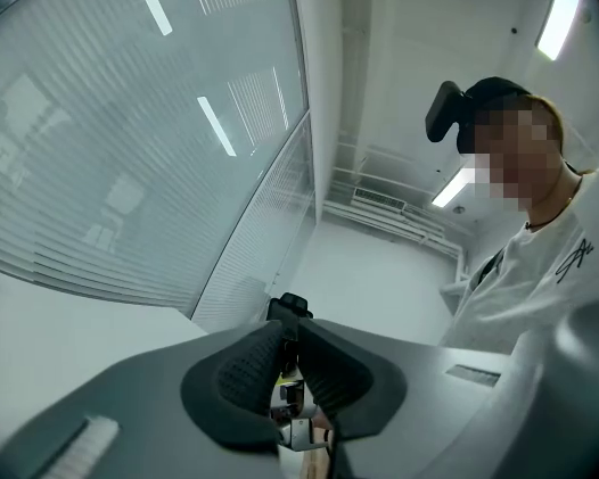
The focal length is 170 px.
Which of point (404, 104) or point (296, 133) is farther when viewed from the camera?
point (404, 104)

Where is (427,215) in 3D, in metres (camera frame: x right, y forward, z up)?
(2.319, 2.709, 0.418)

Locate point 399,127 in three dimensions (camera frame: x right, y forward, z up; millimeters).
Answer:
(1341, 1870, 1473)

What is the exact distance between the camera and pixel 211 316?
0.872m

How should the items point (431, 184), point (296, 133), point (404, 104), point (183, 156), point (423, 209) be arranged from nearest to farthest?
point (183, 156), point (296, 133), point (404, 104), point (431, 184), point (423, 209)

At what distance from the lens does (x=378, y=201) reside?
266.4 centimetres

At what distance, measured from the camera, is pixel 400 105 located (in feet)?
5.226

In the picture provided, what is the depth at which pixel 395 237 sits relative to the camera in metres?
3.248

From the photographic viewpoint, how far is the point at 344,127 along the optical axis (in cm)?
230.4

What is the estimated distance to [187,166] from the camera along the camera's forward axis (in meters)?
0.486

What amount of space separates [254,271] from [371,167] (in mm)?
2566

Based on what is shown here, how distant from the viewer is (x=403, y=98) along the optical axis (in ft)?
4.916

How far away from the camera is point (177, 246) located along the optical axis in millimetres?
551

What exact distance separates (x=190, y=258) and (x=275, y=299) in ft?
4.564

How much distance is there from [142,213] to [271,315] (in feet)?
5.413

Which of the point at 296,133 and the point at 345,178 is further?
the point at 345,178

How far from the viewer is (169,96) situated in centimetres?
31.7

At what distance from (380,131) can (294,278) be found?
2.601m

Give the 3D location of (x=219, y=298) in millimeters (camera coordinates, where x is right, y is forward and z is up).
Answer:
(-457, 903, -343)

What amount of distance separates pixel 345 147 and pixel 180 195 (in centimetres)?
272.4

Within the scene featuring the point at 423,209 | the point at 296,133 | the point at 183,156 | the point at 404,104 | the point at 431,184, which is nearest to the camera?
the point at 183,156

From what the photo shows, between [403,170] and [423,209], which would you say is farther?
[423,209]

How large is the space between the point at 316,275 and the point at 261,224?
2.062m
